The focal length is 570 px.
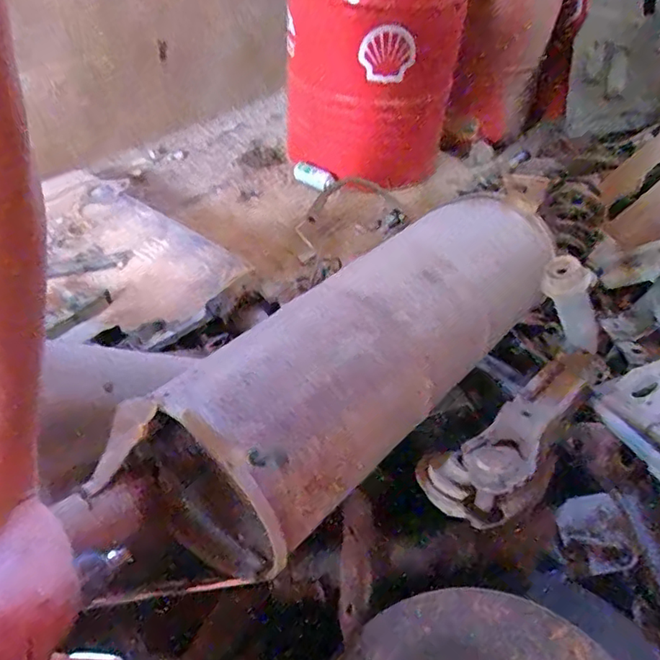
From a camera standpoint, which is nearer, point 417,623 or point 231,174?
point 417,623

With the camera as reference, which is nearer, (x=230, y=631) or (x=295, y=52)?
(x=230, y=631)

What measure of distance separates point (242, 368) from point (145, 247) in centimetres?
123.8

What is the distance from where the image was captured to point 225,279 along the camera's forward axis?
1.440m

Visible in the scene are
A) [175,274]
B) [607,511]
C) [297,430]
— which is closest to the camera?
[297,430]

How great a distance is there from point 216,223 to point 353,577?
1.506 m

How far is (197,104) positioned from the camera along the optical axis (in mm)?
2173

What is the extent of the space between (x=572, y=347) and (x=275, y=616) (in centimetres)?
47.3

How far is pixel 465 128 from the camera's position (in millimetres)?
2457

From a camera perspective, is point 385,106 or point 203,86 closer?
point 385,106

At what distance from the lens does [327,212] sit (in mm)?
1801

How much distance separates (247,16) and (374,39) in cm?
67.4

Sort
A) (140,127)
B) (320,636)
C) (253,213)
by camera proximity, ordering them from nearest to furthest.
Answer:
1. (320,636)
2. (253,213)
3. (140,127)

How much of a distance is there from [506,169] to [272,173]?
0.844 metres

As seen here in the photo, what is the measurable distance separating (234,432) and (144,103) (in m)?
2.006

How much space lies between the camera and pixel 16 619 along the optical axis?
1.033 feet

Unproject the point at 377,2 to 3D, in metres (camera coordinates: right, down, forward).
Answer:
(0.145, -0.994, 1.722)

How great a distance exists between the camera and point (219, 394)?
17.29 inches

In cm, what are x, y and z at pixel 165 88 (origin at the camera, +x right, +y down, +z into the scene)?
(-61.3, -89.8, 211.2)

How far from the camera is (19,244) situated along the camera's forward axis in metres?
0.278

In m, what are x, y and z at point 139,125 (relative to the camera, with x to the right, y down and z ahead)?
(-0.700, -0.750, 2.084)

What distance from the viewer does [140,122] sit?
208.6 centimetres

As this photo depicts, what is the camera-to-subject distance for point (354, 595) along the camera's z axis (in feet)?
1.617
